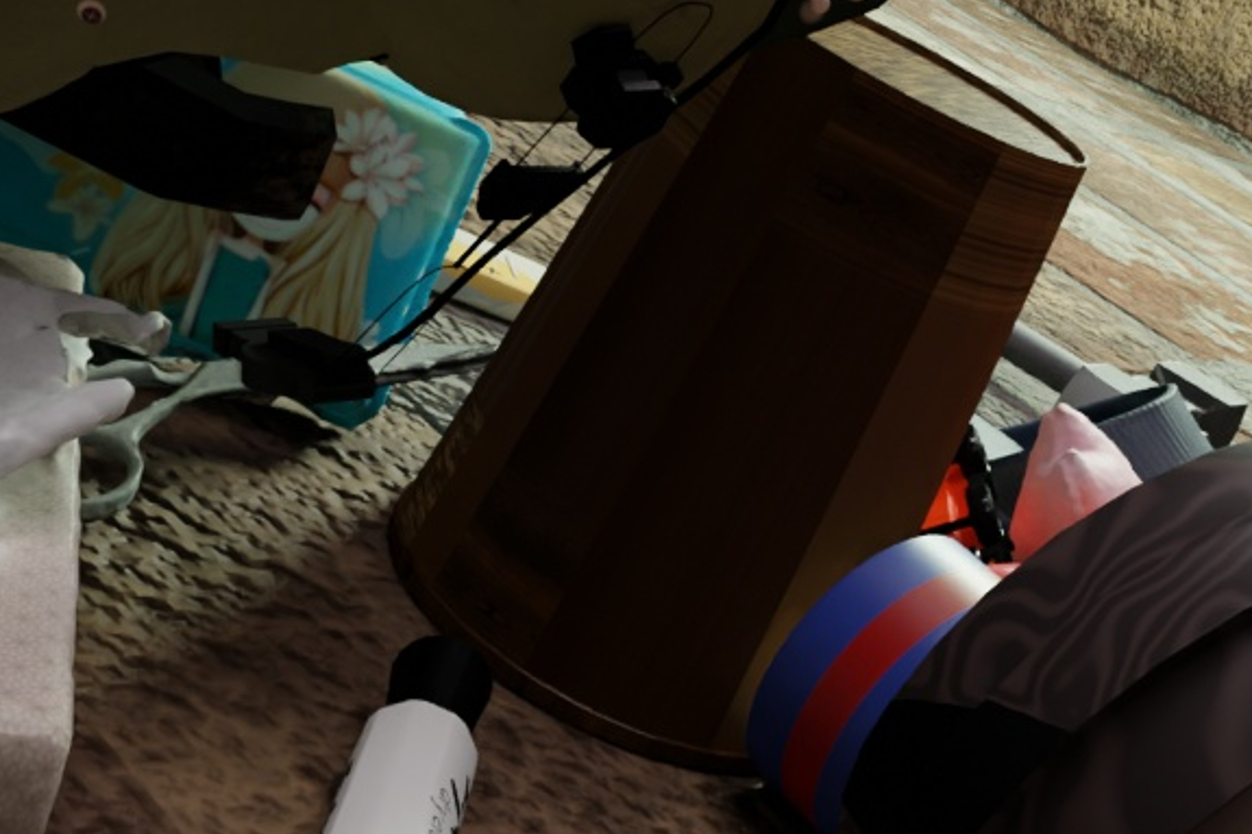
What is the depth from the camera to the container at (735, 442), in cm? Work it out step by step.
Edge pixels: (945, 55), (534, 705)
Real span across the view ≈ 19.8 cm
Span in pixels = sqrt((945 - 534)^2 + (705 - 55)^2) = 769 px
Focal length ≈ 2000 px
Distance from the camera = focal length * real span / span in pixels = 2000 * 19.8 / 769 = 51.5 cm
